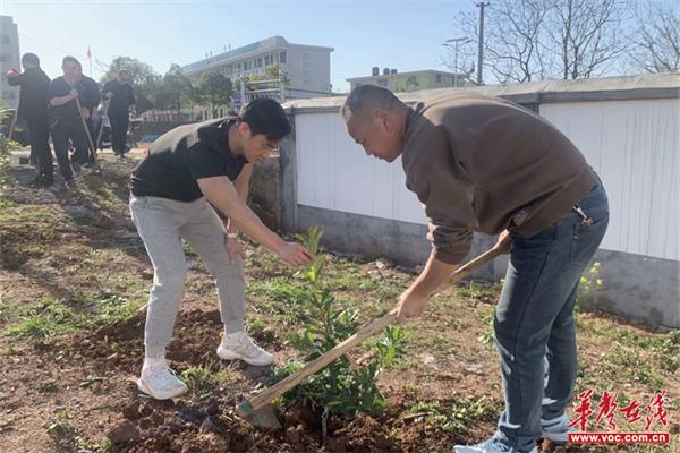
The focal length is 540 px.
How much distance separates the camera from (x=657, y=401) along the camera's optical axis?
3148 millimetres

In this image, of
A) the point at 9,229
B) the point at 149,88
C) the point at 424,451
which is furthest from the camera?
the point at 149,88

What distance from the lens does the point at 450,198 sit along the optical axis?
6.47ft

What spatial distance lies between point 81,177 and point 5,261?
11.8ft

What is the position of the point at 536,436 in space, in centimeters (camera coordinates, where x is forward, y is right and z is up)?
(238, 86, -92)

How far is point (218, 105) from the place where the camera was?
3881 centimetres

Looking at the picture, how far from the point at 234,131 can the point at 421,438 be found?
1.83m

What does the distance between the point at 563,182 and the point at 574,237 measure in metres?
0.23

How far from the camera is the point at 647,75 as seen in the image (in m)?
4.70

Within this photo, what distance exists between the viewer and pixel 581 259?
2260 mm

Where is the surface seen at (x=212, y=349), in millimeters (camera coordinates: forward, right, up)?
(3627, -850, -819)

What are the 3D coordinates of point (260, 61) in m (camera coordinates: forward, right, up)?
(62.03, -9.11, 18.80)

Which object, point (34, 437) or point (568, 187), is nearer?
point (568, 187)

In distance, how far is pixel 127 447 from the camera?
2598 millimetres

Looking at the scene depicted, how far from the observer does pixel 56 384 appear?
3150 millimetres

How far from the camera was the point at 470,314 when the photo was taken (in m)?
5.05

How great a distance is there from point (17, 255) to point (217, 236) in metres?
3.31

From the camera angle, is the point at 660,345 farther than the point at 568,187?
Yes

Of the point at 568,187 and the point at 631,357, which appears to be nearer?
the point at 568,187

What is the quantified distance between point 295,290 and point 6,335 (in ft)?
7.58

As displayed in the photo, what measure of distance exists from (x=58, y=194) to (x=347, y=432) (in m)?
6.64

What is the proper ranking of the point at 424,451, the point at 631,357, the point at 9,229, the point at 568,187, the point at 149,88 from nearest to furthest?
the point at 568,187, the point at 424,451, the point at 631,357, the point at 9,229, the point at 149,88

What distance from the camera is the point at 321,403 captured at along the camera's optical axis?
9.24 feet
